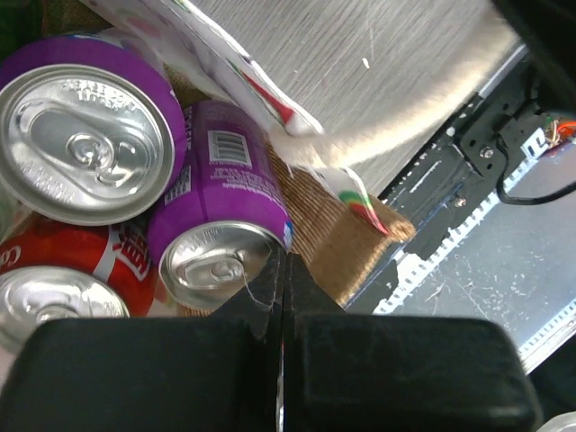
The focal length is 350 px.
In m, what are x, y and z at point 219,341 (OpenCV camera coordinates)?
(-0.006, 0.012, 0.033)

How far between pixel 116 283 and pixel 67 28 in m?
0.14

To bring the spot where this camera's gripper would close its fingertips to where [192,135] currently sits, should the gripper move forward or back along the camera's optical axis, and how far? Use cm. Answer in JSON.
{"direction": "forward", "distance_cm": 2.5}

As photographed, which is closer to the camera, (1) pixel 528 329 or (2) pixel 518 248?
(2) pixel 518 248

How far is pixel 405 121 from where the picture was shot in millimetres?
89

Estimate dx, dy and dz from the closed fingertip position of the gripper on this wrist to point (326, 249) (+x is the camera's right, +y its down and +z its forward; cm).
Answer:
(1.8, -0.3, -0.1)

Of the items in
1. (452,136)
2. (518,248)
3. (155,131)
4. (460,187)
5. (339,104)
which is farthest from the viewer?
(518,248)

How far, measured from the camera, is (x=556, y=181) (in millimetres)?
398

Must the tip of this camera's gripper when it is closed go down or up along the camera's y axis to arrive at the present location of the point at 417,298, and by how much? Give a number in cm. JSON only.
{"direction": "down", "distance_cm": 7.8}

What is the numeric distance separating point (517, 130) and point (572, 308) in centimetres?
44.1

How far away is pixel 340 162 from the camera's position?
0.10 meters

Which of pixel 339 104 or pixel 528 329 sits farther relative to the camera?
pixel 528 329

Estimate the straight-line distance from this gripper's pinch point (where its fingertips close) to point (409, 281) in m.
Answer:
0.28

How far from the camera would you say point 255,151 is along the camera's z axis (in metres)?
0.17

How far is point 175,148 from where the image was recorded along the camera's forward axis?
12.8 centimetres

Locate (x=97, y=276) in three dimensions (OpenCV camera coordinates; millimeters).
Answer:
(-73, 23, 134)

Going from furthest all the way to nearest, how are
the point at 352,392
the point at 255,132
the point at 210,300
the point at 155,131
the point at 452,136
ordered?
the point at 452,136
the point at 255,132
the point at 210,300
the point at 155,131
the point at 352,392

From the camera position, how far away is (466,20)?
0.26 m

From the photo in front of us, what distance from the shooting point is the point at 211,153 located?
0.16 metres

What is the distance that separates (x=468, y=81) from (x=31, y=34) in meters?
0.21

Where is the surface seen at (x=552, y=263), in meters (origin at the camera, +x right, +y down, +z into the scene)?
(0.368, 0.064, 0.485)

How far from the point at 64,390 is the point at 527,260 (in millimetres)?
545

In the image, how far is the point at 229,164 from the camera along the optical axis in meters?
0.15

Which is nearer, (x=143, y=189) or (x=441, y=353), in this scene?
(x=441, y=353)

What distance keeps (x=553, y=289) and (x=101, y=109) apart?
0.64 meters

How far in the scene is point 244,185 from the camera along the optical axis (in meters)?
0.14

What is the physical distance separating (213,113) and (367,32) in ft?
0.42
